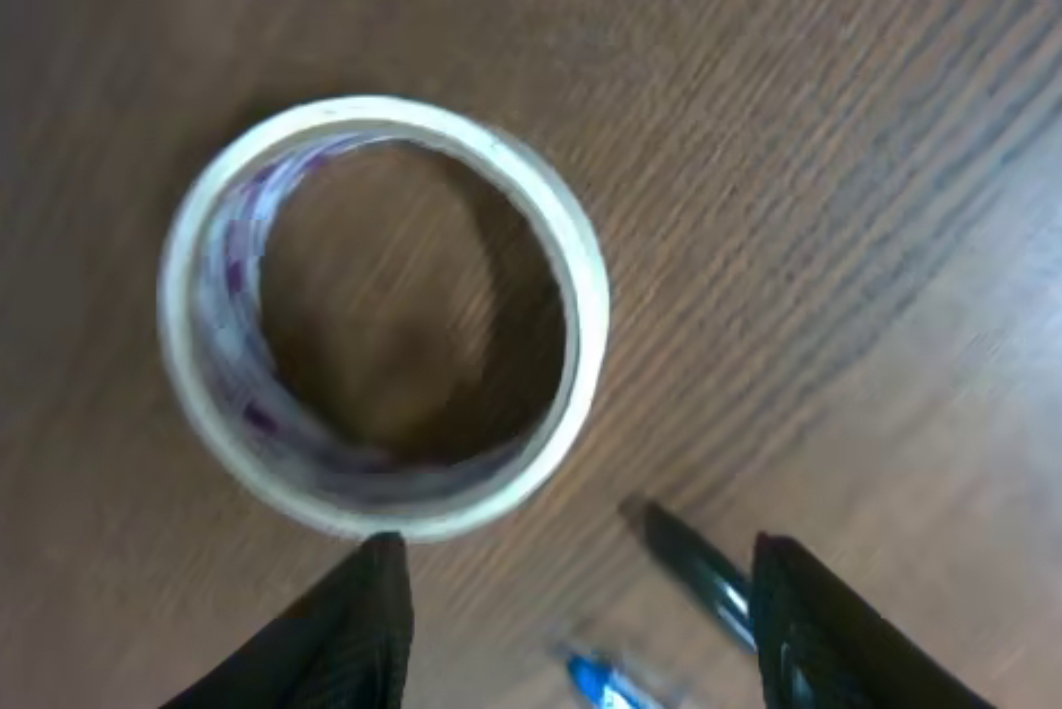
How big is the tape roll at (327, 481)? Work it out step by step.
Actual size ≈ 9.2 cm
Edges: (161, 264), (596, 373)
Size in the image = √((596 - 161)² + (373 - 264)²) = 448 px
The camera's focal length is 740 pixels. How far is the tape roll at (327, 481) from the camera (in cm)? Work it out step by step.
Distance from the camera = focal length × actual size / size in the image = 740 × 9.2 / 448 = 15.2 cm
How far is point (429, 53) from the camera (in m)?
0.160
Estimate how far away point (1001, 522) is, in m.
0.166
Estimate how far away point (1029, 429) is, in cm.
16.2
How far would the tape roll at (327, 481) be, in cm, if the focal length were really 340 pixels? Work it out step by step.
Distance from the camera = focal length × actual size / size in the image = 340 × 9.2 / 448 = 7.0 cm
